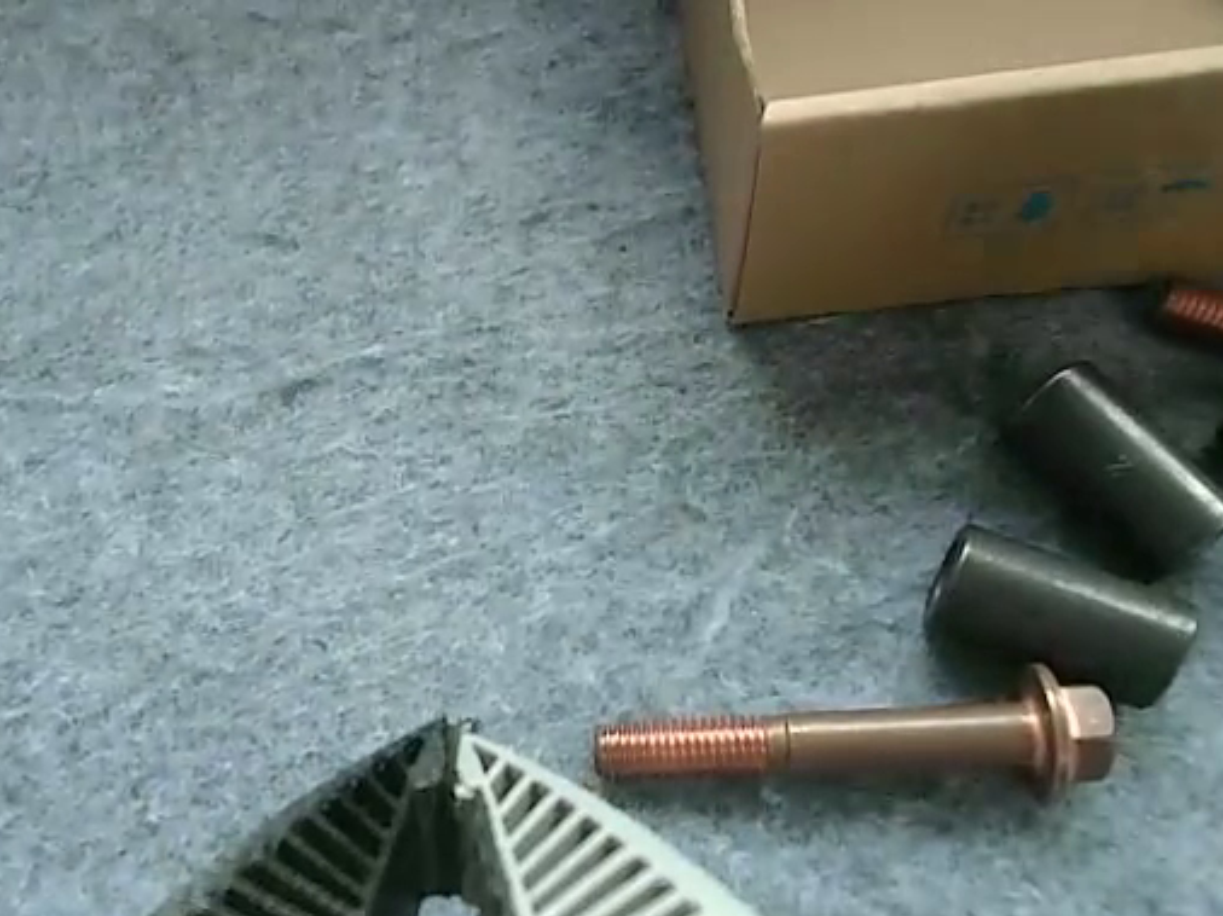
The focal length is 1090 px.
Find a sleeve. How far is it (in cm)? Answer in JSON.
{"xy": [1064, 617], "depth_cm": 16.1}
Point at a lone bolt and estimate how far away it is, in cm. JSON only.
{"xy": [859, 733], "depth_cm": 16.3}
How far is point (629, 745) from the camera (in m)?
0.168
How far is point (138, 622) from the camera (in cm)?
19.4
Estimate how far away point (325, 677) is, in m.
0.186
